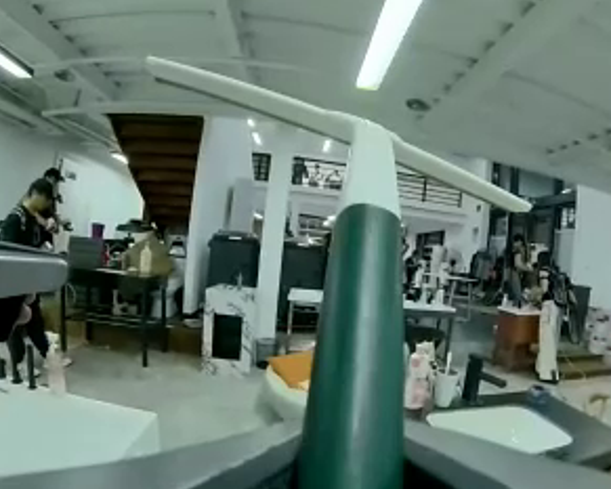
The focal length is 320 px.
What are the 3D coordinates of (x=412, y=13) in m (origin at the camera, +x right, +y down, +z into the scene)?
(0.542, -1.262, 1.443)

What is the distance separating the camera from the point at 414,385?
0.95 metres

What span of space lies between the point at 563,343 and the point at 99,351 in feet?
19.77

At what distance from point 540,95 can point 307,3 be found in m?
2.23

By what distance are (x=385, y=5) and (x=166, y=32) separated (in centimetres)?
192.4

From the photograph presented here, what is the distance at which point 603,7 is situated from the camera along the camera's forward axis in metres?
1.16

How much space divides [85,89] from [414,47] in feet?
12.28

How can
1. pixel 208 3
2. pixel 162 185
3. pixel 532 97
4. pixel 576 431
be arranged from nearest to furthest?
pixel 576 431
pixel 208 3
pixel 532 97
pixel 162 185

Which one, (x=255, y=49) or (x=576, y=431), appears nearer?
(x=576, y=431)

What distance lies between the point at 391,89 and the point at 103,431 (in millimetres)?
3348

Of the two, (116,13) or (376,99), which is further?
(376,99)

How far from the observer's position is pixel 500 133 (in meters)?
3.34

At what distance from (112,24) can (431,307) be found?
4039mm

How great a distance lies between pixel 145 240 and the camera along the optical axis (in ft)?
10.93

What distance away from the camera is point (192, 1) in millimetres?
1985

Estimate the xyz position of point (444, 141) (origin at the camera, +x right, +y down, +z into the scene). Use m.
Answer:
(1.637, -1.257, 3.488)

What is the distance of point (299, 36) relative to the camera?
232.2 cm

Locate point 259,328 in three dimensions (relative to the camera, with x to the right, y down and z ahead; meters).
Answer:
(-0.512, 0.909, 3.392)

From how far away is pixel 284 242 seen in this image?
3.65m

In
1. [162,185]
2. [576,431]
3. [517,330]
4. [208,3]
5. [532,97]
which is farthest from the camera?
[162,185]

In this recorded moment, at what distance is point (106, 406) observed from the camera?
1.11m

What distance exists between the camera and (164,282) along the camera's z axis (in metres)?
3.36
